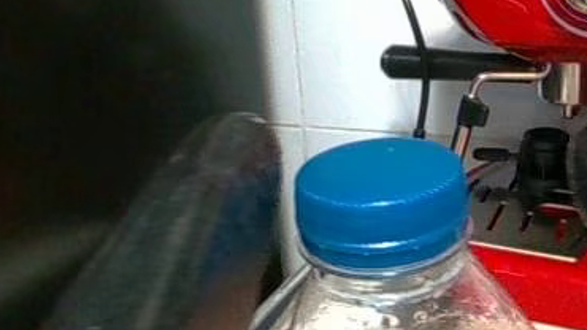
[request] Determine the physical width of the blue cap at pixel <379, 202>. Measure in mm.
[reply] ~33mm
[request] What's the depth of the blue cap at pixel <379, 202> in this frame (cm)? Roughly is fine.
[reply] ~11cm
